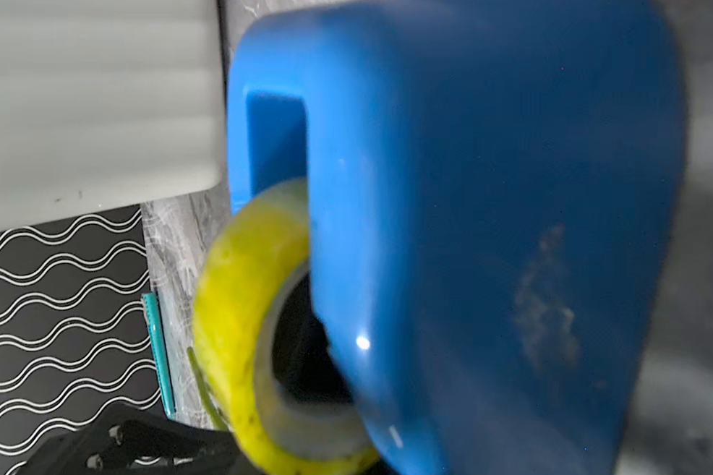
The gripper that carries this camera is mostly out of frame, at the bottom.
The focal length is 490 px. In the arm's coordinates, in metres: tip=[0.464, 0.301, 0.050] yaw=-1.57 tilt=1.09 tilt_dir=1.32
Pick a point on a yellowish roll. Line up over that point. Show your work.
Yellowish roll: at (307, 441)
Spot straight below the gripper: (465, 406)
Gap right in the image ≈ 0.015 m (as if seen from straight overhead; perspective puts the point's pixel left of the landing spot)
Gap up in the image ≈ 0.021 m (as if seen from straight overhead; perspective puts the point's pixel below the landing spot)
Image right, in the arm's axes = (cos(yaw), sin(yaw)) = (cos(-1.57), sin(-1.57)) = (0.001, -1.000)
Image up, in the arm's axes = (-sin(yaw), cos(yaw)) = (1.000, 0.001)
Move = gap right × image right + gap up × image up = 0.015 × (0.001, -1.000) + 0.021 × (1.000, 0.001) = (0.021, -0.015) m
New position = tip + move = (0.464, 0.301) + (0.021, -0.015) = (0.485, 0.286) m
Length of the move = √(0.021² + (-0.015)²) = 0.026 m
Lined up before the move (within 0.02 m)? 0.026 ≥ 0.02, so no
